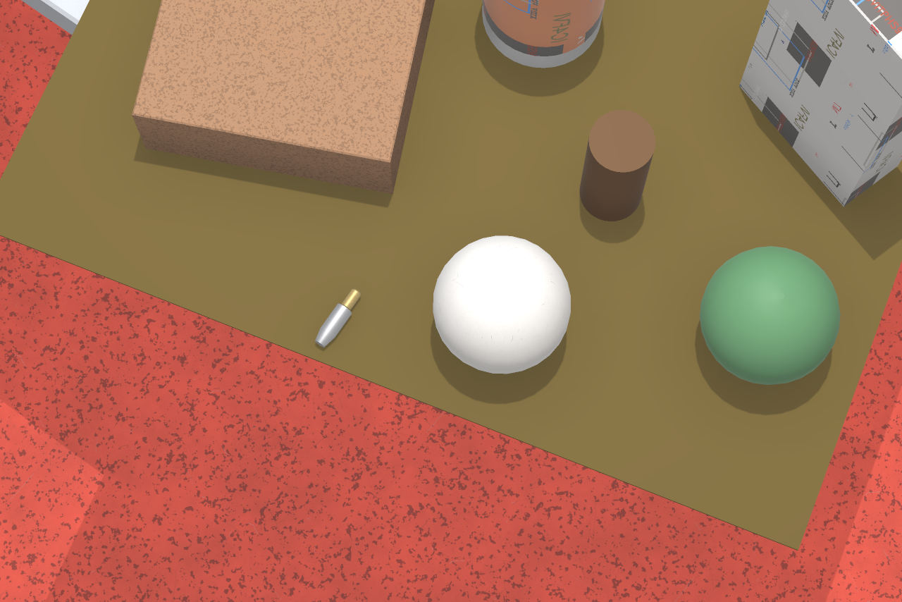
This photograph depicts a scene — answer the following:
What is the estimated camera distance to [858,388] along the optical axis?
71.19 inches

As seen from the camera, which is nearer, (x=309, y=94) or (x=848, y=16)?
(x=848, y=16)

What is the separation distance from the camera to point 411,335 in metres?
0.997

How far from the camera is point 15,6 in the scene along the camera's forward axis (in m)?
1.916

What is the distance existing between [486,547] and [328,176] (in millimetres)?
812

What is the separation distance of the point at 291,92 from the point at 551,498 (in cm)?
86.0

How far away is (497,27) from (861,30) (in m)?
0.212

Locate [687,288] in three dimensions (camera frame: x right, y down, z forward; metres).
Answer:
(0.118, -0.006, 1.004)

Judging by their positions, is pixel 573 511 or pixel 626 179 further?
pixel 573 511

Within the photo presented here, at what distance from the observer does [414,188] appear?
1.019 metres

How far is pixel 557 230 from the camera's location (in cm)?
101.3

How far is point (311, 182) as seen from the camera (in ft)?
3.346

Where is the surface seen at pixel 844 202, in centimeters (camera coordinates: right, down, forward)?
(19.9, -5.0, 101.1)

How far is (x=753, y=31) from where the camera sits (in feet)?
3.425

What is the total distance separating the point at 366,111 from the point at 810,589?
0.921m

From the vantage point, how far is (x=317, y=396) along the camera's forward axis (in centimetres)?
180.6

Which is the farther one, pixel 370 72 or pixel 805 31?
pixel 370 72
